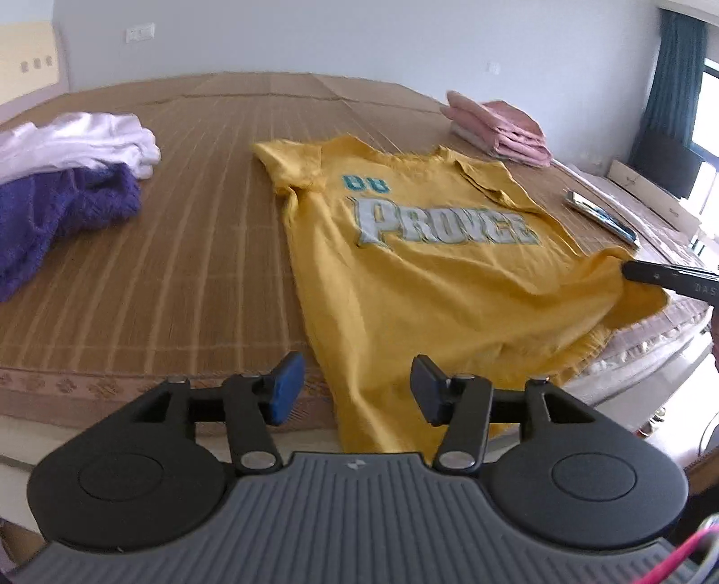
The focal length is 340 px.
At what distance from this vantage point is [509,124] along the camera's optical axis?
0.550 m

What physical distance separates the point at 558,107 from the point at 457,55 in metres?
1.085

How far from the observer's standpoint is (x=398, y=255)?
0.265m

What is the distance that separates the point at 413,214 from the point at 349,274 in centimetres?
12.2

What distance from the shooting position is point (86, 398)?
133 millimetres

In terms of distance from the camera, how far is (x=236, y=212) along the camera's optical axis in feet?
0.935

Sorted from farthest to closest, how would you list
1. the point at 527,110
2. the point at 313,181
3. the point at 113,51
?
1. the point at 527,110
2. the point at 113,51
3. the point at 313,181

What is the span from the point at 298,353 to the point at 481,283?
0.177 m

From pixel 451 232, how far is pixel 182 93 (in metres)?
0.815

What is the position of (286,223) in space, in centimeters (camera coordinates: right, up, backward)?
(-5.7, 5.3, -27.1)

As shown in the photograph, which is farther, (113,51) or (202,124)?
(113,51)

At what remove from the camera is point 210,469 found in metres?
0.054

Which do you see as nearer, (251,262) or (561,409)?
(561,409)

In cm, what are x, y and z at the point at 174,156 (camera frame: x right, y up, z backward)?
(-23.4, 16.9, -36.6)

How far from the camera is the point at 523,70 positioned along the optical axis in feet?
5.792

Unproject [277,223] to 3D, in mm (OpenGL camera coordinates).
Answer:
(-67, 54, -281)

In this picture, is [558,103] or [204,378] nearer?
[204,378]

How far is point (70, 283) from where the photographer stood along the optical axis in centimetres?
18.8

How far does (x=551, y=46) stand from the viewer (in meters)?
1.658

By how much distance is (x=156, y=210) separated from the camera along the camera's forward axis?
270 millimetres

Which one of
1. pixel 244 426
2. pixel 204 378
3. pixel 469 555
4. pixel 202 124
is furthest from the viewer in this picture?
pixel 202 124

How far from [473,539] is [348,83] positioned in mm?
1388

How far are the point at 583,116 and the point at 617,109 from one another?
62.3cm
